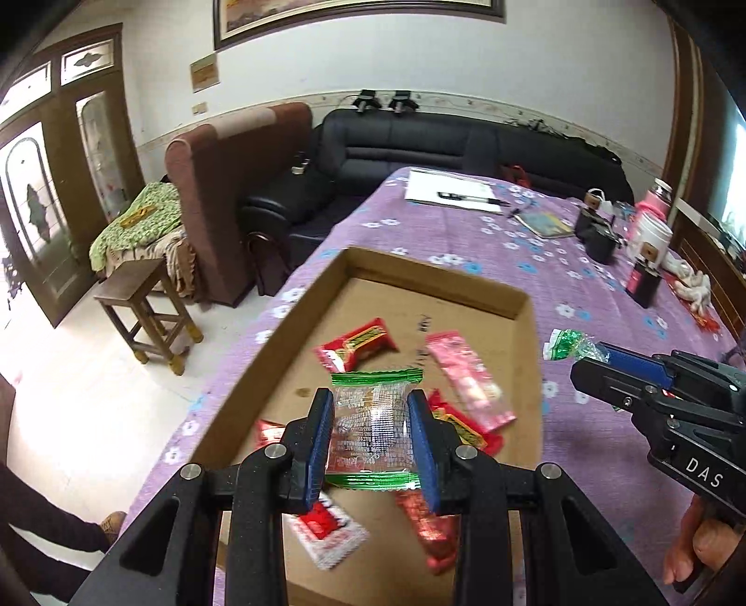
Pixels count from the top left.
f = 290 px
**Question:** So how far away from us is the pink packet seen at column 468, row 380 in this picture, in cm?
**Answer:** About 20.5 centimeters

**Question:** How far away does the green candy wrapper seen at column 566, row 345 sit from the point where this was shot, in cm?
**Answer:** About 12.7 centimeters

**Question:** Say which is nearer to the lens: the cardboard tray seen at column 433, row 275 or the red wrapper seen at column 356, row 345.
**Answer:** The red wrapper

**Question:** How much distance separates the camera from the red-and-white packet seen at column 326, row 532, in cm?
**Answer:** About 13.5 centimeters

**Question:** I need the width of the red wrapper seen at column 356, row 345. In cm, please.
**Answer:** About 2.8 centimeters

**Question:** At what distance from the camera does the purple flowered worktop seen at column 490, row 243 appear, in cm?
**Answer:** About 39.2 centimeters

